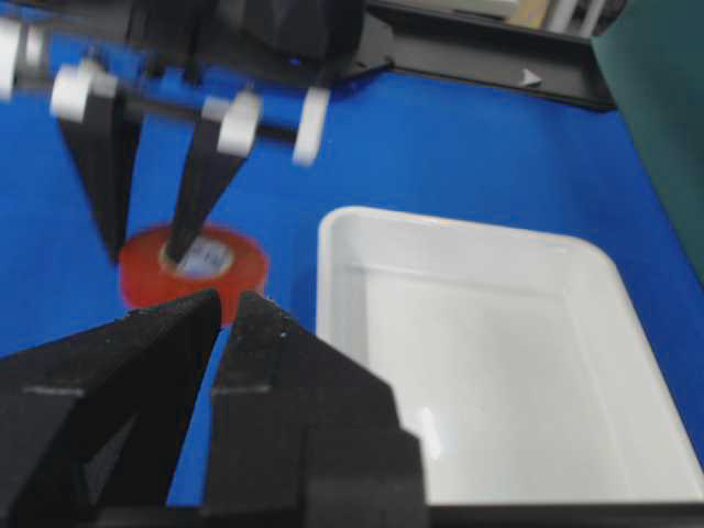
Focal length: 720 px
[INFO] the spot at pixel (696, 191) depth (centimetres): 61.4
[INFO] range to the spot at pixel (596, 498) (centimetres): 41.4
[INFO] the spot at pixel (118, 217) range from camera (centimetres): 33.3
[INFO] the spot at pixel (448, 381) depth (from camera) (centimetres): 46.4
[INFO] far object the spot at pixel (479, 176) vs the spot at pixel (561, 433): spot at pixel (479, 176)
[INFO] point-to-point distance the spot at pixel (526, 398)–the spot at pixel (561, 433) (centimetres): 3.1
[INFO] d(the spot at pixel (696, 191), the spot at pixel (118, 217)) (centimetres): 49.7
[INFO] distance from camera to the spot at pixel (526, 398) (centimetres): 46.4
